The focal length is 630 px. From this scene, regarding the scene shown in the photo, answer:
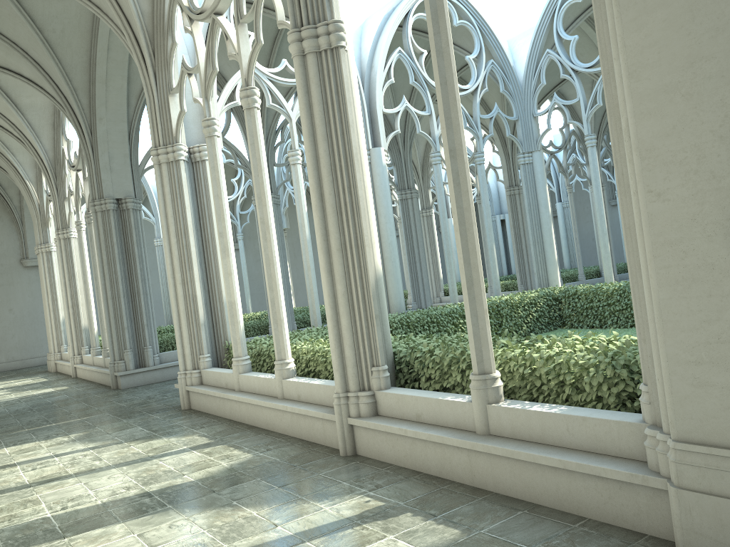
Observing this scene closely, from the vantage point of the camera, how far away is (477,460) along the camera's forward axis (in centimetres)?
461

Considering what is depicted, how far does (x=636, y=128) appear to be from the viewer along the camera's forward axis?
3.28m

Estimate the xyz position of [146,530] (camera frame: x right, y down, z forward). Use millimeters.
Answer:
(-1599, 1886, 4627)

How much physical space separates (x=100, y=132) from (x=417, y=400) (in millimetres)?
10928

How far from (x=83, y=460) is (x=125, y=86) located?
8.97 meters

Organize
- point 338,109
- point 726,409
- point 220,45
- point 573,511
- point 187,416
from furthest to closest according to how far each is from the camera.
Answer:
point 220,45, point 187,416, point 338,109, point 573,511, point 726,409

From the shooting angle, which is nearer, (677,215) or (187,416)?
(677,215)

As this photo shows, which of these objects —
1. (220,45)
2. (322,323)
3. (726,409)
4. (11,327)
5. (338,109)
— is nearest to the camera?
(726,409)

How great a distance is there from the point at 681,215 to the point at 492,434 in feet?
7.31

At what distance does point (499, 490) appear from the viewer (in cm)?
446

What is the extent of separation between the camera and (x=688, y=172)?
3083mm

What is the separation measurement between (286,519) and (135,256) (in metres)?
10.5

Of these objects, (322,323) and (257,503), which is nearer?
(257,503)

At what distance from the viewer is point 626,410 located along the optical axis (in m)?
4.24

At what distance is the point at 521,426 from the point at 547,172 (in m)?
19.3

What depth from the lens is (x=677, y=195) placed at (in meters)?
3.14

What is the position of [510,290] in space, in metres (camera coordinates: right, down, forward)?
(5.18, 0.62, 22.58)

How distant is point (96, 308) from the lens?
83.1 feet

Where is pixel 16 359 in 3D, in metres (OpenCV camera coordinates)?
(-13.00, 3.21, 23.61)

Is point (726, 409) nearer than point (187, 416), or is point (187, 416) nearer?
point (726, 409)

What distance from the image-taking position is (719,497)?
9.99ft

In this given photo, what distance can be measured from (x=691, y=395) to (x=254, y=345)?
21.8 ft

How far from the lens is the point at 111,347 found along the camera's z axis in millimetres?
13554
